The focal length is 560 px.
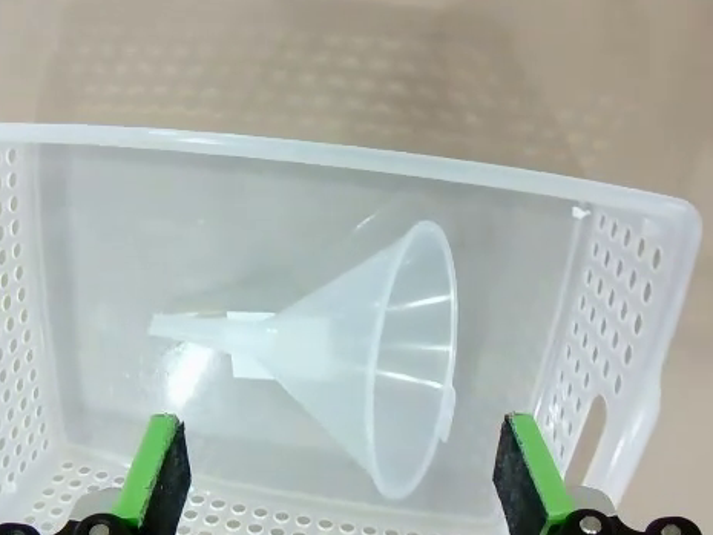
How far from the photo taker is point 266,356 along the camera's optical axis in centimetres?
26.0

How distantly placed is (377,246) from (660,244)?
0.118 metres

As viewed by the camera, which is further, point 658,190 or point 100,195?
point 100,195

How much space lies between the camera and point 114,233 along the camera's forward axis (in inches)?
9.78

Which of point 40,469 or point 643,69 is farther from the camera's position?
point 40,469

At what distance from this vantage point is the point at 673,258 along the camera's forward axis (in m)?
0.159

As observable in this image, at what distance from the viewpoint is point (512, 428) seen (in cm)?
13.0

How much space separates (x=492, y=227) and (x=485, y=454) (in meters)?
0.117

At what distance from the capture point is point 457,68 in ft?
0.702

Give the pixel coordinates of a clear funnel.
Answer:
(367, 351)

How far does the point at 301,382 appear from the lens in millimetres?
260

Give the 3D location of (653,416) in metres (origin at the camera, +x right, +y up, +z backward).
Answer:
(0.107, -0.052, -0.174)

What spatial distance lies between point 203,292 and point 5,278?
0.338 feet

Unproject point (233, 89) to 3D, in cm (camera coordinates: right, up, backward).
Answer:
(-5.1, 7.6, -22.4)

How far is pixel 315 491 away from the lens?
28.3cm

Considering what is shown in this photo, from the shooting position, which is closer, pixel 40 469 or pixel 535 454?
pixel 535 454

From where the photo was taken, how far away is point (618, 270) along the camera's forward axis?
196 millimetres

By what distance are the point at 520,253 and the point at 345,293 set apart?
7.9cm
